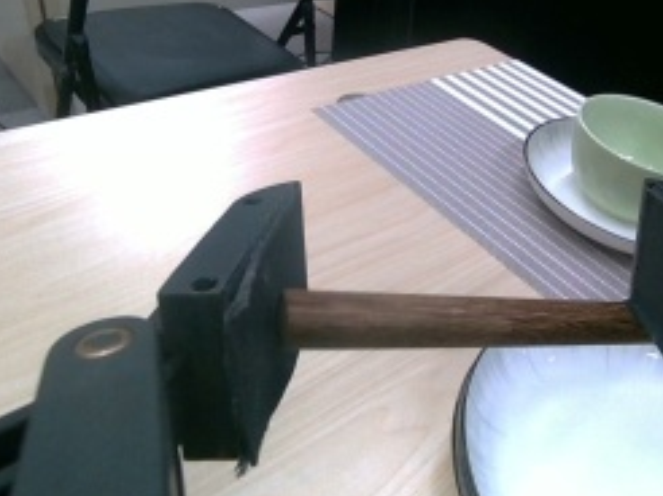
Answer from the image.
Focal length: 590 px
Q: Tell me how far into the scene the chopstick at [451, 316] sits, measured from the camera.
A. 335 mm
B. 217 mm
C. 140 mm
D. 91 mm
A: D
